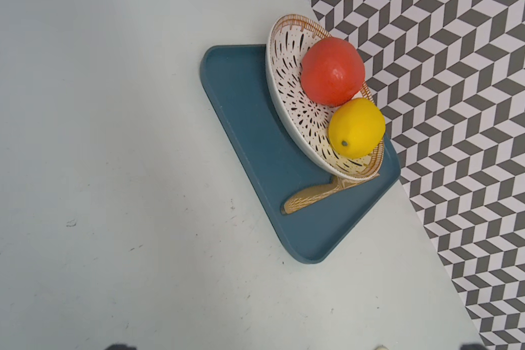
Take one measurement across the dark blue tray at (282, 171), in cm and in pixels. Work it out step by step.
Real span ≈ 26.3 cm
Edges: (199, 70), (361, 217)
Span in the image = √((361 - 199)² + (217 - 70)²) = 219 px
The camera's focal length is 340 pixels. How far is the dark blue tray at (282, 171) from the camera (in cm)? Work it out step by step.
Distance from the camera = focal length × real span / span in the image = 340 × 26.3 / 219 = 40.8 cm
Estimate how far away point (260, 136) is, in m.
0.371
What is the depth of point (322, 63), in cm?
39.7
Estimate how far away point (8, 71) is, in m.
0.232
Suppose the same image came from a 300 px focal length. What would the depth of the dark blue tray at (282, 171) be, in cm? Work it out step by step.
Distance from the camera = focal length × real span / span in the image = 300 × 26.3 / 219 = 36.0 cm
